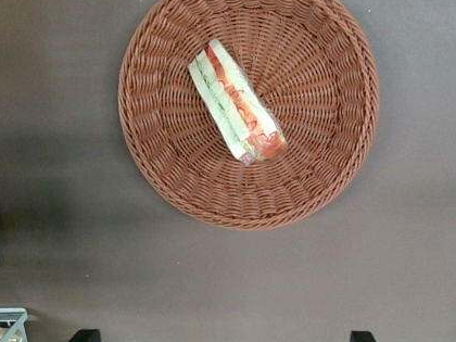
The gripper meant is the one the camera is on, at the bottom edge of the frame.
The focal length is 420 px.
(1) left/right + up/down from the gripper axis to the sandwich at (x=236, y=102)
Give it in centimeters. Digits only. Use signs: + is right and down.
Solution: [-1.1, -10.8]
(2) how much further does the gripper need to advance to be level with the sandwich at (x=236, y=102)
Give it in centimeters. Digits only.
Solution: 29.2
